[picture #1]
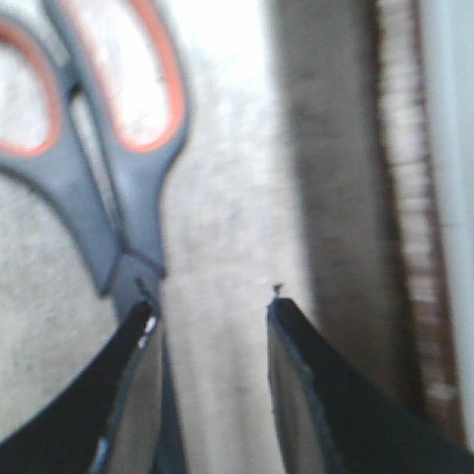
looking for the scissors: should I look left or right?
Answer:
left
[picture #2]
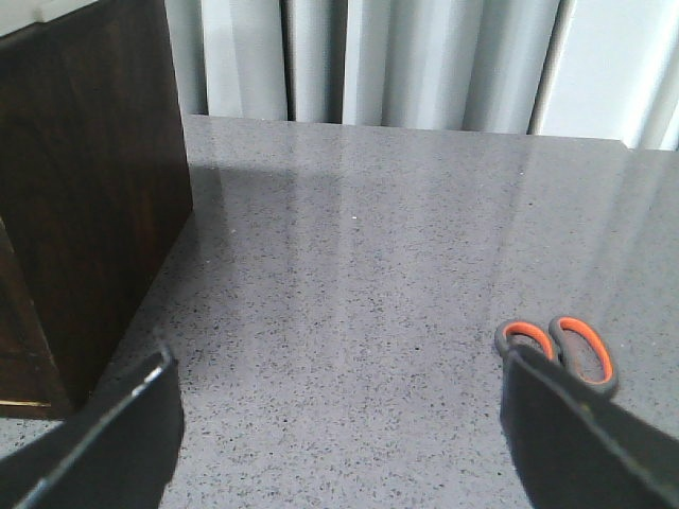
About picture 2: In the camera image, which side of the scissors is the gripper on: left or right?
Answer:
left
